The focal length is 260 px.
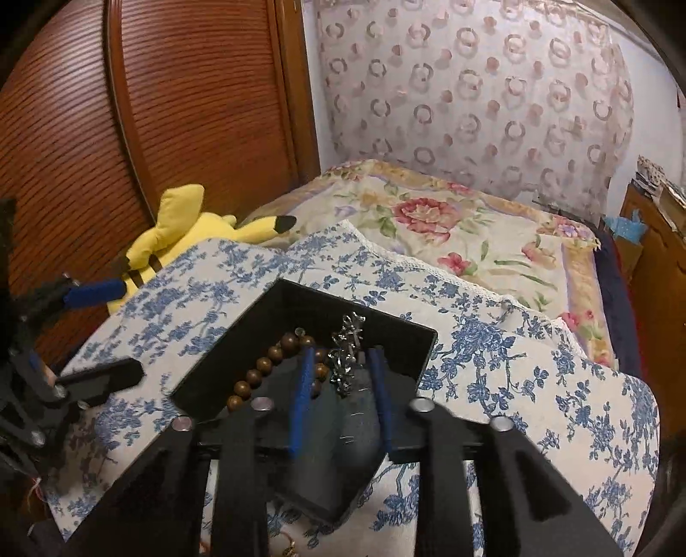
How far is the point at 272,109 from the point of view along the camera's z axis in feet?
3.018

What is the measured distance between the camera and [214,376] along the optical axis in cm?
16.6

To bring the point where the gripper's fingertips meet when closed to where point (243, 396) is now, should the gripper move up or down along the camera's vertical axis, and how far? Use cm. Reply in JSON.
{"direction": "down", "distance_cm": 4.6}

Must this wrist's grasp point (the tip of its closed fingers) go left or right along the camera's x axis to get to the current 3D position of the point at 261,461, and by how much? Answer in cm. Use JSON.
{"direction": "left", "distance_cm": 2.4}

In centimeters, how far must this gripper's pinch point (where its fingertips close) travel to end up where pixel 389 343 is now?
6.0

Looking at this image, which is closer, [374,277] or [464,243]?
[374,277]

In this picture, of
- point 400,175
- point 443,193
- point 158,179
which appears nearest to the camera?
point 158,179

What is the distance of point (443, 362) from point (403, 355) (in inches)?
1.92

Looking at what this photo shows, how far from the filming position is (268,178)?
1063mm

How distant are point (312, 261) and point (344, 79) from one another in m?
1.775

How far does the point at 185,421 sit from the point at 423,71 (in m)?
2.001

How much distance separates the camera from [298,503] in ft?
0.426

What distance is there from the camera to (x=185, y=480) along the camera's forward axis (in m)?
0.046

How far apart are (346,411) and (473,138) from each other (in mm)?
1881

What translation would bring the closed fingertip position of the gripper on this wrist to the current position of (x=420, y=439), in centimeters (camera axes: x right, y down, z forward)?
(2.2, 0.8, -6.3)

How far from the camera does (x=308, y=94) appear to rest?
1631 mm

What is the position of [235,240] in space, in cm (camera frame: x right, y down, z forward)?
(-26.1, -12.1, 60.2)

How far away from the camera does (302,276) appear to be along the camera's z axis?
0.294 meters

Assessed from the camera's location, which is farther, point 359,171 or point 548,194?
point 548,194

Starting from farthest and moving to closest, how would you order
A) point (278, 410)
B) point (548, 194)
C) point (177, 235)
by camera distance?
point (548, 194)
point (177, 235)
point (278, 410)

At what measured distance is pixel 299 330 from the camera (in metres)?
0.219

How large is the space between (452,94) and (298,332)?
186.1 cm

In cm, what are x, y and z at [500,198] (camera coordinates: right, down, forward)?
(72.1, -41.4, 99.6)

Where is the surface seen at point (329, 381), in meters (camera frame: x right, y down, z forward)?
(-0.009, 0.072, 0.197)

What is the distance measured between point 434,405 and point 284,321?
167 millimetres

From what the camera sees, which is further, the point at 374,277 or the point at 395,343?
the point at 374,277

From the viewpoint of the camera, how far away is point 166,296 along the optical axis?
0.968ft
